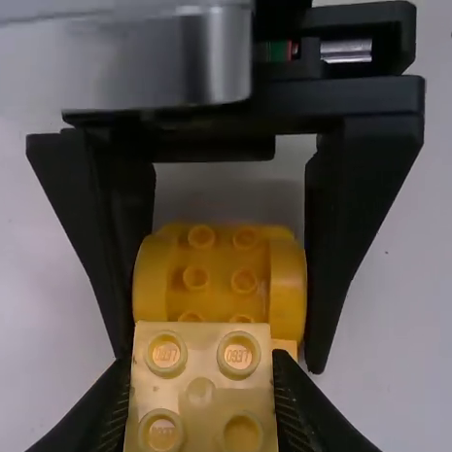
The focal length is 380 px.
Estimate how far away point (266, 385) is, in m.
0.083
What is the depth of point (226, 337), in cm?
8.6
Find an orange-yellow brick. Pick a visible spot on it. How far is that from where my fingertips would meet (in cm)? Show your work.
Where the fingertips would meet: at (201, 374), depth ~ 9.5 cm
Orange-yellow brick: at (198, 272), depth ~ 12.2 cm
Forward = object depth - fingertip depth = 12.2 - 9.5 = 2.7 cm
Right of the fingertips ~ -0.1 cm
Down from the fingertips ~ -2.3 cm
Straight-line distance = sqrt(forward**2 + right**2 + down**2) = sqrt(2.7**2 + (-0.1)**2 + (-2.3)**2) = 3.5 cm
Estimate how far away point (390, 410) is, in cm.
12.7
